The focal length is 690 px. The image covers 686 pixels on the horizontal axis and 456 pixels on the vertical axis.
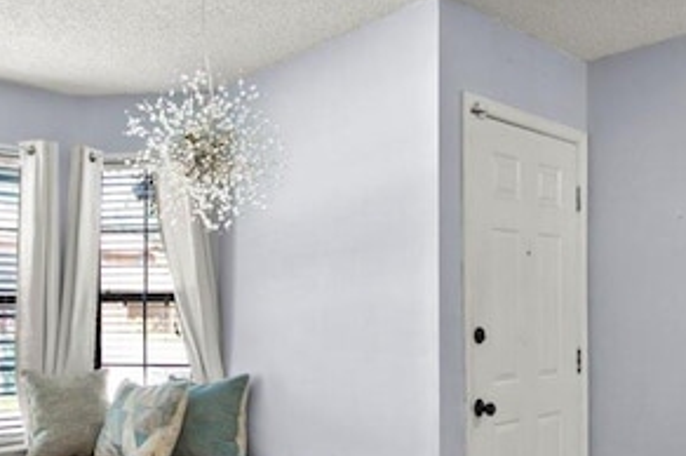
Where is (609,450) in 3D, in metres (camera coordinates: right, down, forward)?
(1.28, 1.13, 3.72)

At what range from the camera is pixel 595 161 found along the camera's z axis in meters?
3.92

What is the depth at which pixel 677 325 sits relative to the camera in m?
3.60

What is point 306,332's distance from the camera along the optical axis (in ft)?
10.8

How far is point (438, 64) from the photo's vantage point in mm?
2955

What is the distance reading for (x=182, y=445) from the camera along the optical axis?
3307mm

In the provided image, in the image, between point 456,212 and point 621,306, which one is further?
point 621,306

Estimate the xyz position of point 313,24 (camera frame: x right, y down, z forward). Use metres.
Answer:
(-0.16, -0.88, 3.18)

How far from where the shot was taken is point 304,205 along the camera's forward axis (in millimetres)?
3359

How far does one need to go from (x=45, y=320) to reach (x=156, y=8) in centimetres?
169

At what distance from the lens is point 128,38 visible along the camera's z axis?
122 inches

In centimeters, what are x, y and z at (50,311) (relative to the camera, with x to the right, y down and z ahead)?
(-155, 44, 340)

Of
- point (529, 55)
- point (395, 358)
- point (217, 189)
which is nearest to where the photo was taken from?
point (217, 189)

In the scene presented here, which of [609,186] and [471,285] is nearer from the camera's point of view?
[471,285]

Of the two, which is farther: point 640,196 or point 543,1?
point 640,196

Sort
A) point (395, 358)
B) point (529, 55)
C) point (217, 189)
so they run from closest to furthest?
point (217, 189) < point (395, 358) < point (529, 55)

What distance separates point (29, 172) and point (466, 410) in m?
2.44

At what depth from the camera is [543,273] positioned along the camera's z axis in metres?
3.52

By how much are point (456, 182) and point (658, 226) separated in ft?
4.01

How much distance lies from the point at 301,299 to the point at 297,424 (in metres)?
0.60

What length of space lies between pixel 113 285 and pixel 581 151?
2527 mm

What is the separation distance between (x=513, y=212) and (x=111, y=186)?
2.11m

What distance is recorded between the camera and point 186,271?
3625 millimetres
